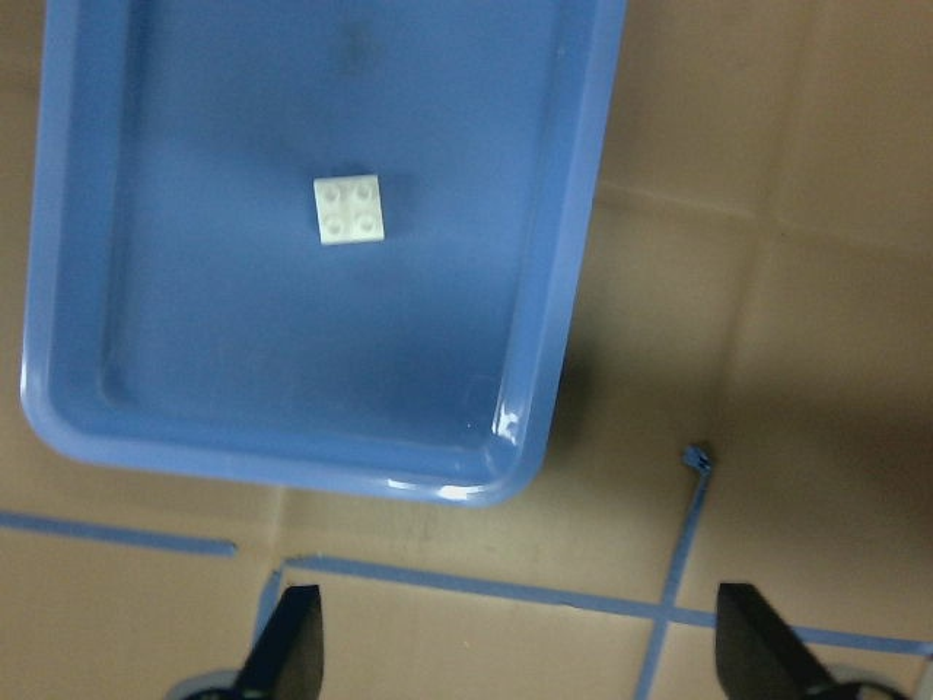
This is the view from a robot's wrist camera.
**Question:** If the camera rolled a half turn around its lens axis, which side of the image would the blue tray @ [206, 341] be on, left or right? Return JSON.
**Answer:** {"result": "right"}

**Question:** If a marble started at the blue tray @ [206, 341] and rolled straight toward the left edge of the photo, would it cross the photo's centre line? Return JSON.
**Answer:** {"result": "no"}

